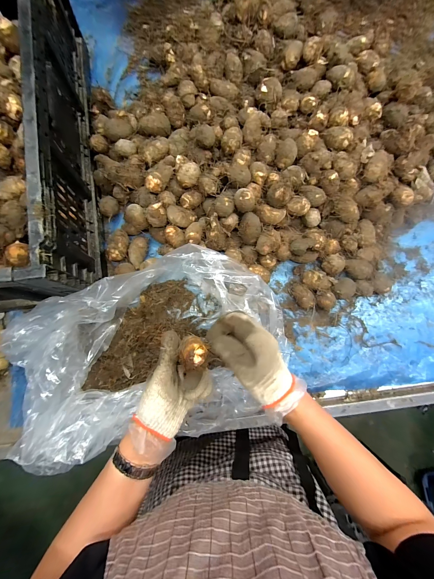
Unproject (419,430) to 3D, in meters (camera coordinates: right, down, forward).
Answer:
(1.017, 0.712, 1.157)

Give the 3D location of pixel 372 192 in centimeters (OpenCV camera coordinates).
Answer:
(29.2, -18.1, 43.0)

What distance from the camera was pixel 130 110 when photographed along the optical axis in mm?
491

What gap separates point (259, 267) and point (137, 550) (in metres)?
0.408

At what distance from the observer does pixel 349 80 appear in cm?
44.6

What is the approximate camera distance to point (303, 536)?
0.736 feet

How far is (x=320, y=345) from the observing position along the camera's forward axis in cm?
46.4

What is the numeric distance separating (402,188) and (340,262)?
0.608 ft

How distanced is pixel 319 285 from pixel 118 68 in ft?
2.206

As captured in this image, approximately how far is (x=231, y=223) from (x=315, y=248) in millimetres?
169

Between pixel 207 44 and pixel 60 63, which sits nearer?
pixel 60 63

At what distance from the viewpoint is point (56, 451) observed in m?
0.360

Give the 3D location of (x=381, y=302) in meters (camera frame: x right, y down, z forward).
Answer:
(0.338, 0.027, 0.473)

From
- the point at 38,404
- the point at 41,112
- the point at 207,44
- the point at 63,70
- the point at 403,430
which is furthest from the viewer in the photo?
the point at 403,430

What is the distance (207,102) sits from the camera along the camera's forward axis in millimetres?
454

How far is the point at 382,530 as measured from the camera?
0.269 m

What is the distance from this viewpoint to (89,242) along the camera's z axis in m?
0.440

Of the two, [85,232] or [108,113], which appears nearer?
[85,232]

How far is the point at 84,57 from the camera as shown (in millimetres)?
526

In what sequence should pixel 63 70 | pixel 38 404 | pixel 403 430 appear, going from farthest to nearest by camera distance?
pixel 403 430, pixel 63 70, pixel 38 404

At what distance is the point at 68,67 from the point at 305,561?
2.621 feet

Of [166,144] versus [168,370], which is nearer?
[168,370]

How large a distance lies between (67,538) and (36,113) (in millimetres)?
519
